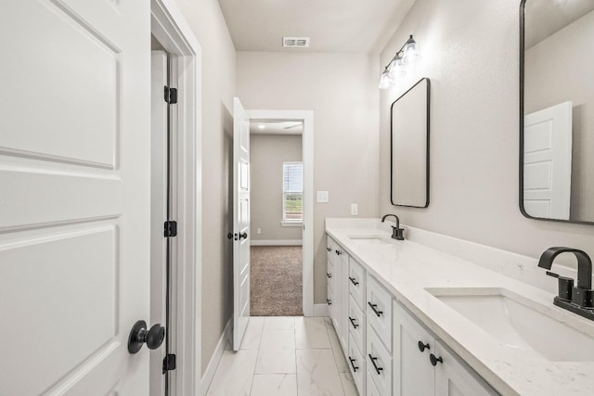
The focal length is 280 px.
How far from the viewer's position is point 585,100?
3.01 feet

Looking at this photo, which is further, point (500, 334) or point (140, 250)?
point (500, 334)

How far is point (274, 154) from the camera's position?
22.4 feet

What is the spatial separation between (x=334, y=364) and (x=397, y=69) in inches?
93.6

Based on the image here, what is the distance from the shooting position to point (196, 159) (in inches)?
62.4

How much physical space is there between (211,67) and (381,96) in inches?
69.0

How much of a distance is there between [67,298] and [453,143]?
1890 mm

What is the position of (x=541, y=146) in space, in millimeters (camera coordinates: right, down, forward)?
(963, -205, 1089)

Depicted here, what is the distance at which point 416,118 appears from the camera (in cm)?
213

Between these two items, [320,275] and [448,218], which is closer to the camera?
[448,218]

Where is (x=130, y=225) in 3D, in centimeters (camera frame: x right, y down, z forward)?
(-43, 7, 72)

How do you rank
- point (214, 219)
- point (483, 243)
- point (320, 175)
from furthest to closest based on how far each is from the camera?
point (320, 175) > point (214, 219) > point (483, 243)

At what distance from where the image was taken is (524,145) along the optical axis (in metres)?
1.17

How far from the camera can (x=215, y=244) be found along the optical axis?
6.94 ft

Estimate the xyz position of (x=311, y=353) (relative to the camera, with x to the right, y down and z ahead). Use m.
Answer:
(0.12, 1.26, 2.23)

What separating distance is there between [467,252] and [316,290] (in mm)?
1759

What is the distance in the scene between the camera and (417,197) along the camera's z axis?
2.12 m

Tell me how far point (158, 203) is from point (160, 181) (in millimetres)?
124

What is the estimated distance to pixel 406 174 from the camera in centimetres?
231

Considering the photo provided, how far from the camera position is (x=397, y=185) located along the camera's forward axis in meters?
2.47

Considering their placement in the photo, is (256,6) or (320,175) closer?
(256,6)

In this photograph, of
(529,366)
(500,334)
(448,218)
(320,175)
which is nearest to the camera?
(529,366)

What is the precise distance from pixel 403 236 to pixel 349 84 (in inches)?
66.7
